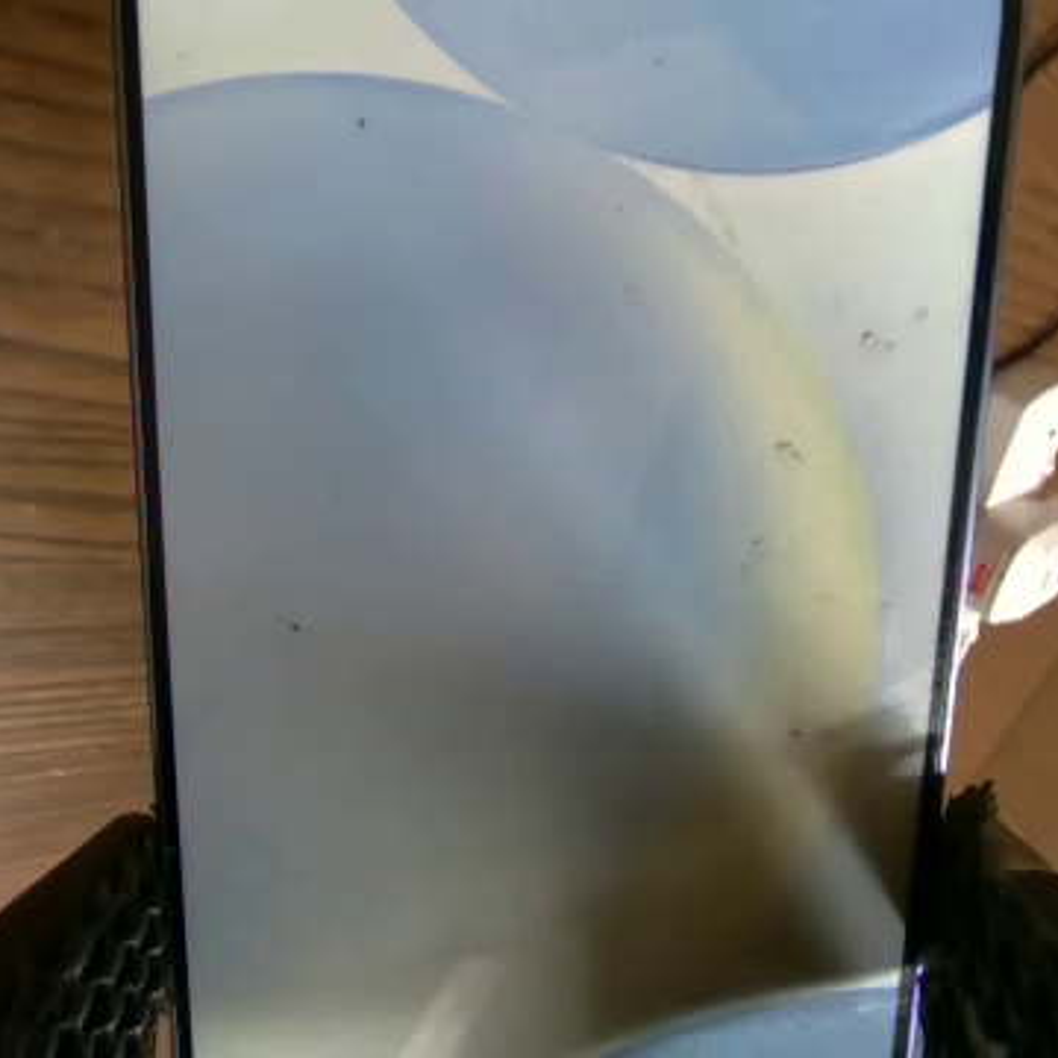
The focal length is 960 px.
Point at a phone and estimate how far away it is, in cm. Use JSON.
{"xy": [559, 245], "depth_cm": 7.8}
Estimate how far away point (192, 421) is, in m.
0.080
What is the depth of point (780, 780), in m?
0.090
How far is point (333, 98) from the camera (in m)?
0.074
